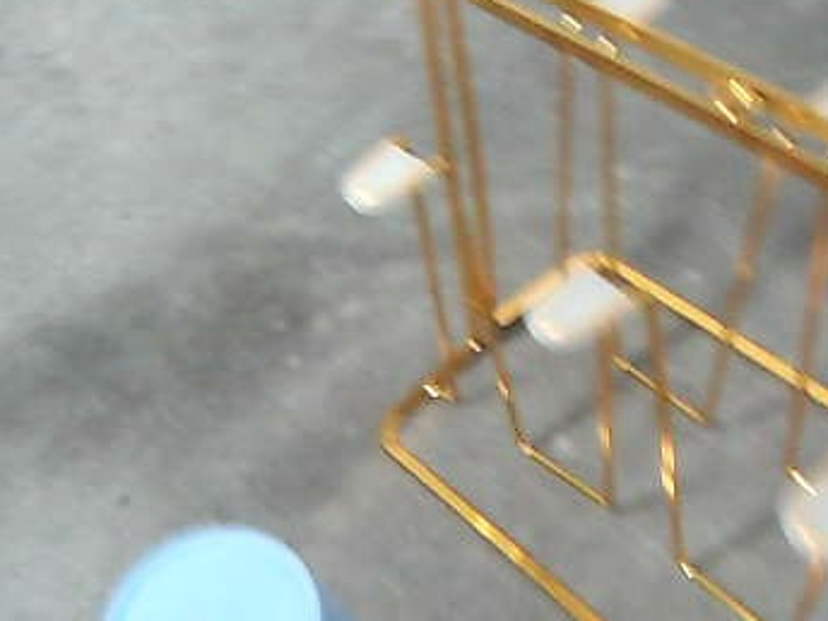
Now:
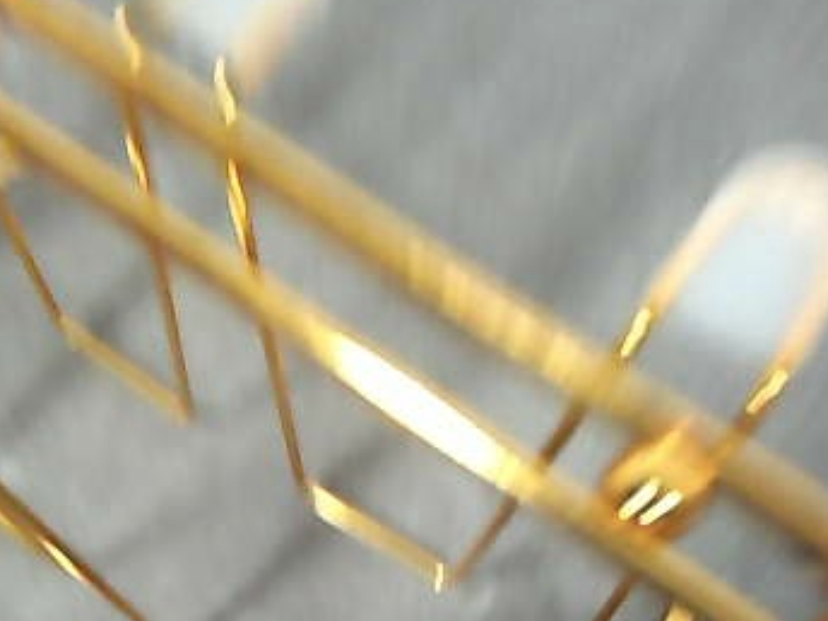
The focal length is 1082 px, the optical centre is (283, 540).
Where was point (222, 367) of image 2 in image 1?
[729, 394]
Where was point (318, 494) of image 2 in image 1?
[798, 481]
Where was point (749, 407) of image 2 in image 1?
out of view
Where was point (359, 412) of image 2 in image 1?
out of view
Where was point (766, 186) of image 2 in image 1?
out of view
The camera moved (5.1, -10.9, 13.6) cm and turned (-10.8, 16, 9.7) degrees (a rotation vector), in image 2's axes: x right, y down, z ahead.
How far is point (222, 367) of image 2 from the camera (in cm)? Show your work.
Match in image 1: (729, 394)
Lens distortion: small
Without the rotation = (729, 394) rotated by (10.8, -16, -9.7) degrees = (371, 148)
Disparity in y = 148 - 367 = -219 px
Pixels from centre = 148 - 540 = -392 px
Depth = (focal length * move down - pixels from centre * move ahead) / disparity = (1082 * (-10.9) - (-392) * 13.6) / (-219) = (-11793.8 - (-5331.2)) / (-219) = -6462.6 / (-219) = 29.5 cm
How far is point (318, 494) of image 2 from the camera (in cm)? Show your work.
Match in image 1: (798, 481)
Lens distortion: small
Without the rotation = (798, 481) rotated by (10.8, -16, -9.7) degrees = (442, 228)
Disparity in y = 228 - 494 = -266 px
Pixels from centre = 228 - 540 = -312 px
Depth = (focal length * move down - pixels from centre * move ahead) / disparity = (1082 * (-10.9) - (-312) * 13.6) / (-266) = (-11793.8 - (-4243.2)) / (-266) = -7550.6 / (-266) = 28.4 cm
